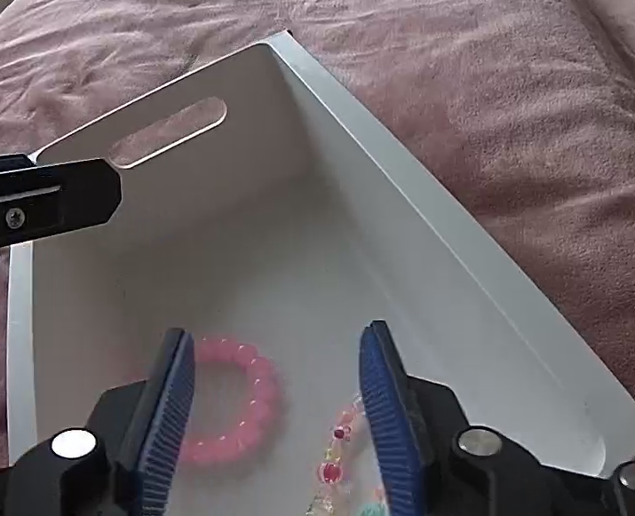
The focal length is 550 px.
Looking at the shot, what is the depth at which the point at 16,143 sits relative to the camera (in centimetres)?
45.6

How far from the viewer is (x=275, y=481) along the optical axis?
0.24 meters

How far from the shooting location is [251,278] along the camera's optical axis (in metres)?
0.32

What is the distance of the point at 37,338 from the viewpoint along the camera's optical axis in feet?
0.66

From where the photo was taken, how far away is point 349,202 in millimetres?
299

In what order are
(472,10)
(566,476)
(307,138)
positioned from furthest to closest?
1. (472,10)
2. (307,138)
3. (566,476)

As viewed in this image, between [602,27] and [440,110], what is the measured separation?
0.20 m

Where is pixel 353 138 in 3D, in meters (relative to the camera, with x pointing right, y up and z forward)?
(0.015, 0.050, 0.227)

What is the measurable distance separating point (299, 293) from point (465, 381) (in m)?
0.11

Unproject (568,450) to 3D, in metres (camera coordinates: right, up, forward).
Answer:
(0.075, -0.058, 0.143)

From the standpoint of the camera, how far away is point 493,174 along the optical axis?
29.3 centimetres

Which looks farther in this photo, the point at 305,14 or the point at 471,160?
the point at 305,14

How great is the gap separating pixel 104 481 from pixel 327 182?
271 mm

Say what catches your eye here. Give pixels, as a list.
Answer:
- multicoloured bead bracelet (342, 506)
- pink bead bracelet (257, 400)

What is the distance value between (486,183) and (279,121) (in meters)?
0.14

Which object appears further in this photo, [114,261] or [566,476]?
[114,261]

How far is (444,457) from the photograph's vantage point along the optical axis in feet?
0.26

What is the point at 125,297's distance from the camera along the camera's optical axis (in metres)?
0.34
